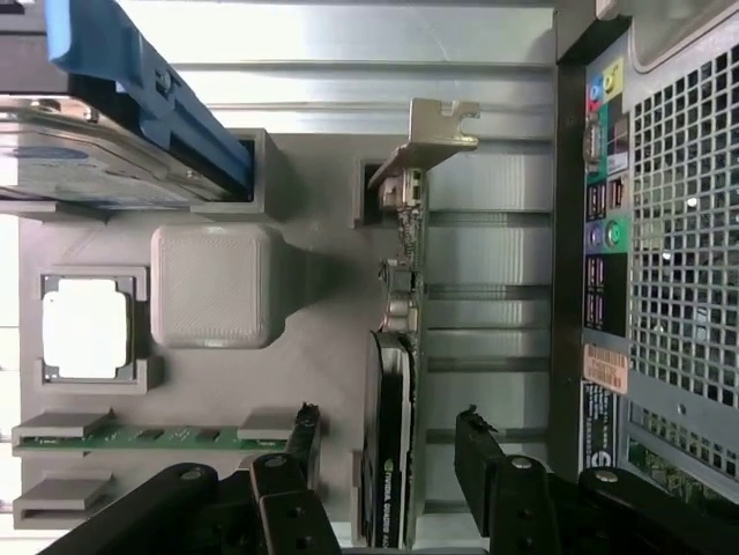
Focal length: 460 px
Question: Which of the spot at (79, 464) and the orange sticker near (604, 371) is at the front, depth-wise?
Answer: orange sticker near (604, 371)

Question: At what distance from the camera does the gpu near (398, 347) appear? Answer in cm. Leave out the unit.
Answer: 17.2

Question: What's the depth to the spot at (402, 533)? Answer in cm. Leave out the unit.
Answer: 17.2

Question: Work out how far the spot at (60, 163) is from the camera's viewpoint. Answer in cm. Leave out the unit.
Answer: 13.7

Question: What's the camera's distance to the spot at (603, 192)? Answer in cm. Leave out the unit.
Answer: 21.4

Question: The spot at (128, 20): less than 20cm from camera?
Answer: yes

